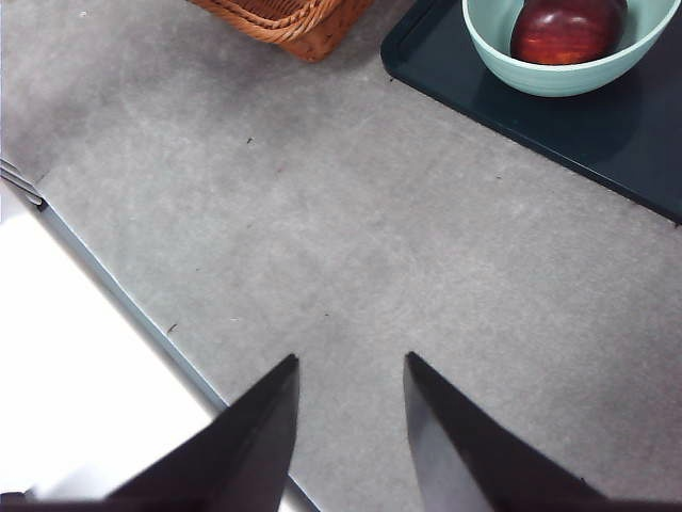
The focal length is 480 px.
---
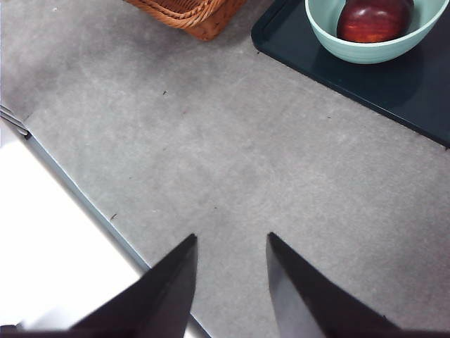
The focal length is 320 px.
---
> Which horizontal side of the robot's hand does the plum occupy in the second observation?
Right
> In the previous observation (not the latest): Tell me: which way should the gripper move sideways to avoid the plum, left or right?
Left
